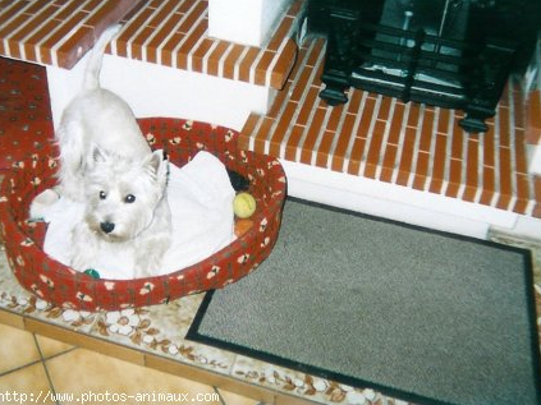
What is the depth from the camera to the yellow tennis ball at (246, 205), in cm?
318.4
